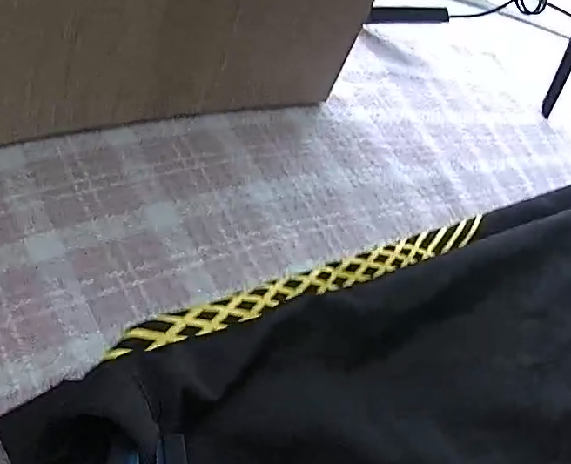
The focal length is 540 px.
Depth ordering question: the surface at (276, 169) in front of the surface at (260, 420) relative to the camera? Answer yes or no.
No
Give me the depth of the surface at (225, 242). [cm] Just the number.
19.2
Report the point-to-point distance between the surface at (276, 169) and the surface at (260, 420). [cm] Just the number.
10.8
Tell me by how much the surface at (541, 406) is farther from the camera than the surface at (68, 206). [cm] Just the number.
6.3
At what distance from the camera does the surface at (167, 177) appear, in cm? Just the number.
19.3
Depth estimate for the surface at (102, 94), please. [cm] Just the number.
17.7
